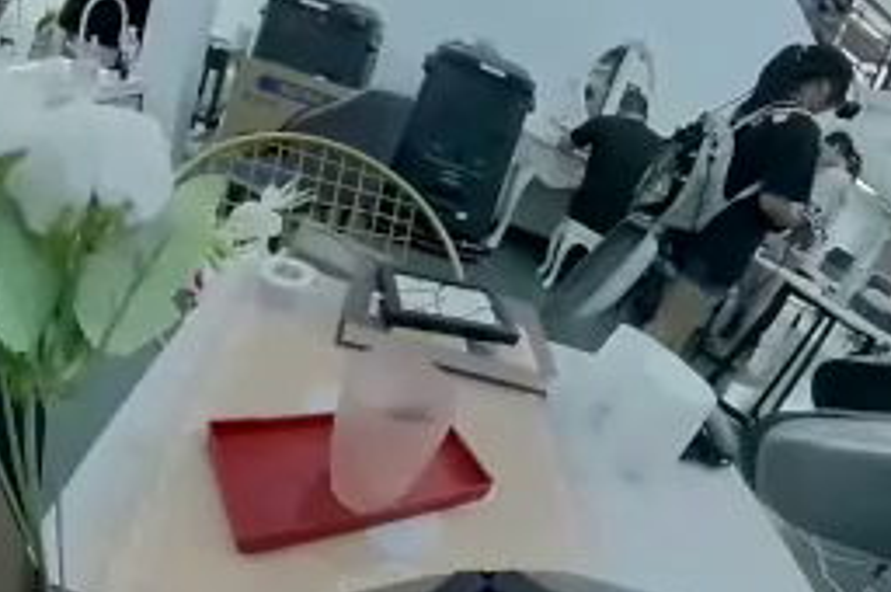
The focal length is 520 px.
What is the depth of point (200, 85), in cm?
228.7
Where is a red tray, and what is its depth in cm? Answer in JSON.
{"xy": [273, 464], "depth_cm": 34.9}
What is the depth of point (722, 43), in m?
3.116
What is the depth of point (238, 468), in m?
0.334
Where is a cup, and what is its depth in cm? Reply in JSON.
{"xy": [395, 444], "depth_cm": 31.3}
